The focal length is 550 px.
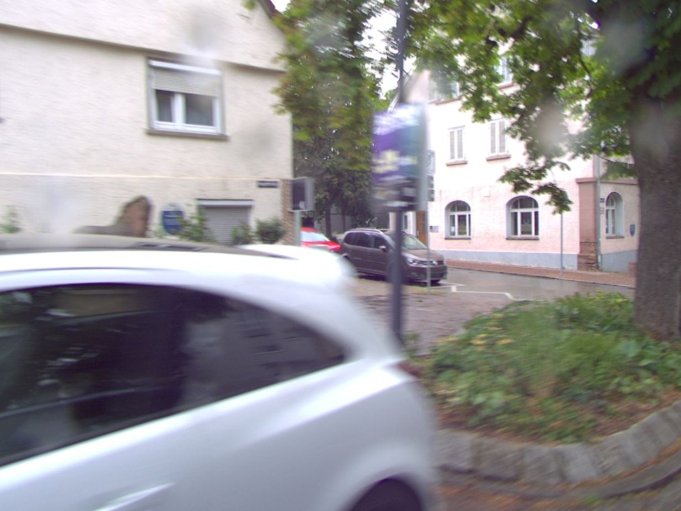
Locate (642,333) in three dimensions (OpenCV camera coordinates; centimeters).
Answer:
(360, 89, 663)

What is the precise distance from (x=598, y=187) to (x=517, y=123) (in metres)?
12.0

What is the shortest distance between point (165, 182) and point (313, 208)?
3.07 meters

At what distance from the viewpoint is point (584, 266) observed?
2081 cm

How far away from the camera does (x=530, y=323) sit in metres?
6.56

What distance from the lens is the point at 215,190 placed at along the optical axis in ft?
37.0

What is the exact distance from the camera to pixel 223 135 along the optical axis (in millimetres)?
11337

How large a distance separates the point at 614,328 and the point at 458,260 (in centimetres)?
1804

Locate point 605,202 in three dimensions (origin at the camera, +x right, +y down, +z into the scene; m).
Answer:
(10.01, -1.92, 20.86)

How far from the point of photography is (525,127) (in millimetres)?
9815

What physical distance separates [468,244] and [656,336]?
59.8 ft

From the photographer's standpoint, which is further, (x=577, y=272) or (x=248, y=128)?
(x=577, y=272)

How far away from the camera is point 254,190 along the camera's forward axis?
11796mm

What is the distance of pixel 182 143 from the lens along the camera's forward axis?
35.9ft

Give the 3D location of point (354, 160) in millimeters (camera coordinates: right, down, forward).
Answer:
(862, -5509, 32820)

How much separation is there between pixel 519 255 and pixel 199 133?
15.9 meters

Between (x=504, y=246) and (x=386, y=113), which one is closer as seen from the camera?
(x=386, y=113)

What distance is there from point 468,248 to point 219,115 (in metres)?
16.1

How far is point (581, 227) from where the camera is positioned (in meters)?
20.9

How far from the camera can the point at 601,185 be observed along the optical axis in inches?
799

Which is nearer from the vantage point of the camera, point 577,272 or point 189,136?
point 189,136

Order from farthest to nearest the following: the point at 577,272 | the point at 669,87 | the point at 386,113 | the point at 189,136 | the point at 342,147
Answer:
1. the point at 342,147
2. the point at 577,272
3. the point at 189,136
4. the point at 669,87
5. the point at 386,113

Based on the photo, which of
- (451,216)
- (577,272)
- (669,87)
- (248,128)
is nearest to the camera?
(669,87)
